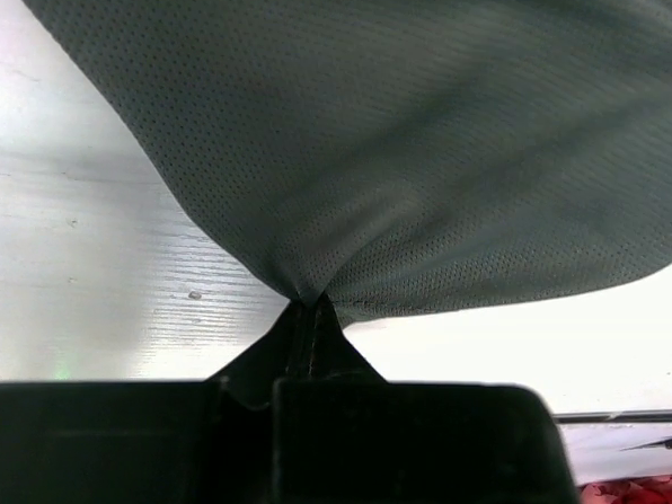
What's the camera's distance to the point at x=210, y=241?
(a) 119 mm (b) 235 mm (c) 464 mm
(a) 119 mm
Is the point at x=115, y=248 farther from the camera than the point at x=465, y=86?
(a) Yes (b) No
(a) Yes
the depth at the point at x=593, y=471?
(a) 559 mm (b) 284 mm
(a) 559 mm
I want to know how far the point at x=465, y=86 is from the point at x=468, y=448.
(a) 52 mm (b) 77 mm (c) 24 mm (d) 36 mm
(b) 77 mm
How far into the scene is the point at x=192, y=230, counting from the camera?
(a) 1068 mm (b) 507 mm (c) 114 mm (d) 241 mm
(c) 114 mm
